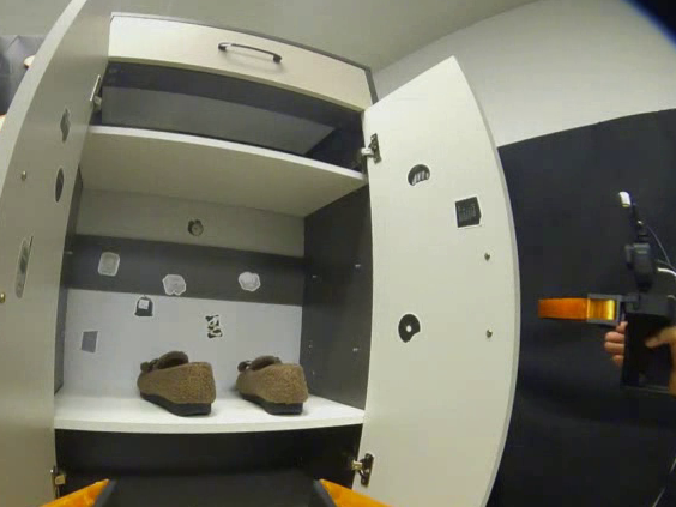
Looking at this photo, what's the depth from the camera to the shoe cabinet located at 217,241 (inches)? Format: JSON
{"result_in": 29.7}
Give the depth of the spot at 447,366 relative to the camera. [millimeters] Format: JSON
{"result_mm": 441}
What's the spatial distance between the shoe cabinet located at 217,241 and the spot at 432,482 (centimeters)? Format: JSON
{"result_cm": 62.5}
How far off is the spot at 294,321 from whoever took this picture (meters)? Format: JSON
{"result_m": 0.806}
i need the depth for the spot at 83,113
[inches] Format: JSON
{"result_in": 14.7}
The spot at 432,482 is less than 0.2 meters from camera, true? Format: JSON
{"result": false}
